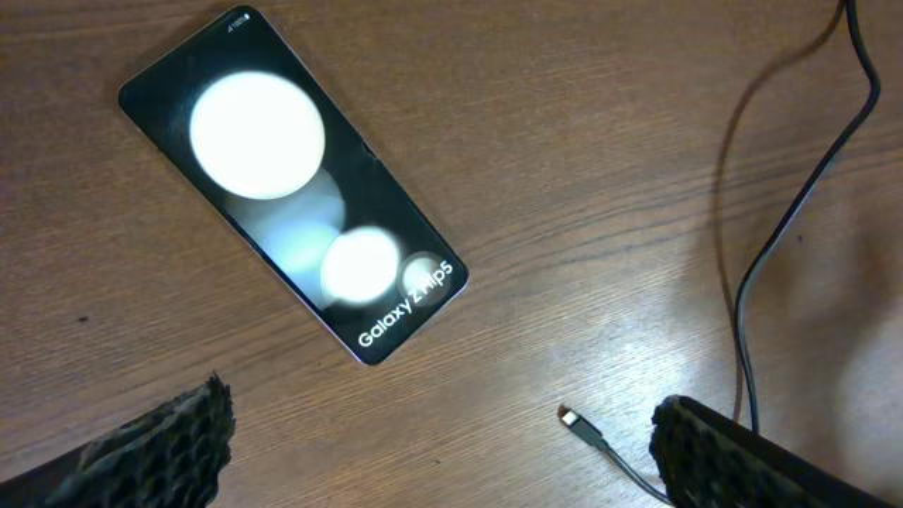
What's the end-to-end length of the phone? I need it in cm. -> 16.7 centimeters.
Determine whether the phone is narrower than 3.4 centimeters. -> No.
What is the depth value of the phone? I need it in cm. -> 20.4 centimeters.
